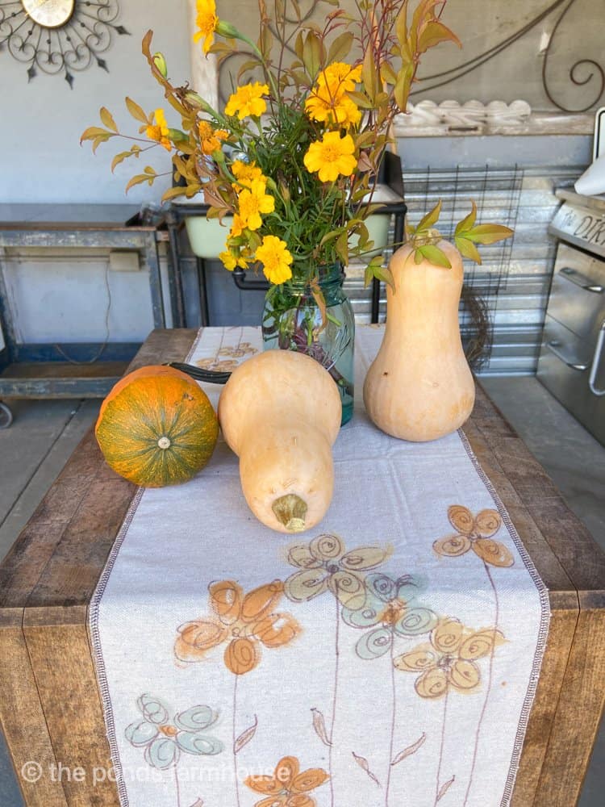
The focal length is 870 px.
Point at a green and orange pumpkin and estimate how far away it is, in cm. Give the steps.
Position in the image: (157, 428)
Opposite edges: (125, 376), (188, 479)
Apparent size = √((188 − 125)² + (479 − 376)²) = 121 px
True size ≈ 12.7 cm
Depth = focal length × true size ÷ apparent size = 870 × 12.7 ÷ 121 = 91.3 cm
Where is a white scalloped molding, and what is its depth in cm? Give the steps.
Position in the image: (486, 119)
Opposite edges: (397, 118), (592, 121)
Apparent size = √((592 − 397)² + (121 − 118)²) = 195 px
True size ≈ 54.6 cm
Depth = focal length × true size ÷ apparent size = 870 × 54.6 ÷ 195 = 243.6 cm
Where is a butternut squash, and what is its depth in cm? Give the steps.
Position in the image: (420, 352)
Opposite edges: (415, 439), (440, 240)
Apparent size = √((440 − 415)² + (439 − 240)²) = 201 px
True size ≈ 22.8 cm
Depth = focal length × true size ÷ apparent size = 870 × 22.8 ÷ 201 = 98.7 cm
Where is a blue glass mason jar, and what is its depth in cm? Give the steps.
Position in the image: (312, 327)
Opposite edges: (289, 280), (351, 417)
Apparent size = √((351 − 289)² + (417 − 280)²) = 150 px
True size ≈ 17.2 cm
Depth = focal length × true size ÷ apparent size = 870 × 17.2 ÷ 150 = 99.8 cm
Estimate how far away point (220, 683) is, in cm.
82.6
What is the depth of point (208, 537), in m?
0.878
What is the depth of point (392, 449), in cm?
102.1
